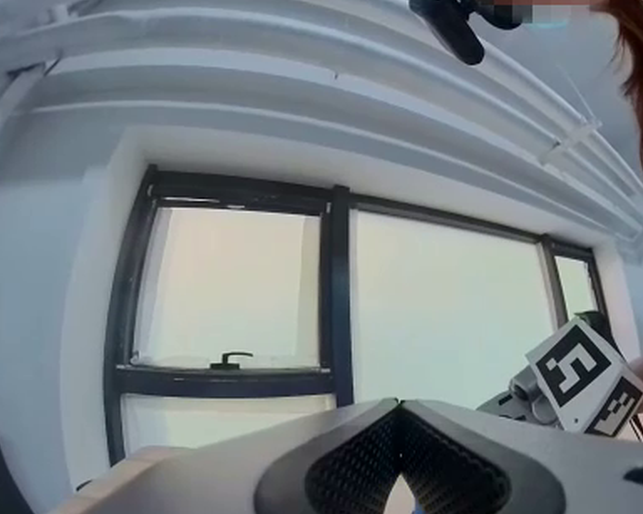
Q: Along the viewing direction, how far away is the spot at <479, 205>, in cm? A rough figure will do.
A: 128
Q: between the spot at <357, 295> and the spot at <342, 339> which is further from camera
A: spot at <357, 295>
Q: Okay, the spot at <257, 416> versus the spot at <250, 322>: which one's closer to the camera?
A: spot at <257, 416>
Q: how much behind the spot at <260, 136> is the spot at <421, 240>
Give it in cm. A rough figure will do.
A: 36
